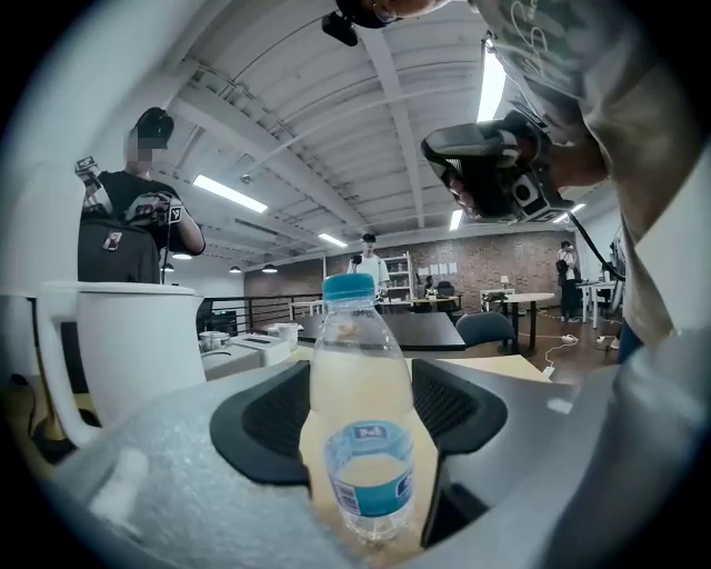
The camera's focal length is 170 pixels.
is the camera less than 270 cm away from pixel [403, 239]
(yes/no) no
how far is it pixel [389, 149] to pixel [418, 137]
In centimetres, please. 45 cm
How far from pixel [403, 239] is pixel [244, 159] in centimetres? 440 cm
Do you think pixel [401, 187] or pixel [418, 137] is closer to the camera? pixel [418, 137]
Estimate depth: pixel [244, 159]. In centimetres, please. 185 cm
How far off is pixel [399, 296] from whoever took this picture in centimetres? 472 cm
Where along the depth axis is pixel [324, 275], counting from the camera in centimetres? 533 cm
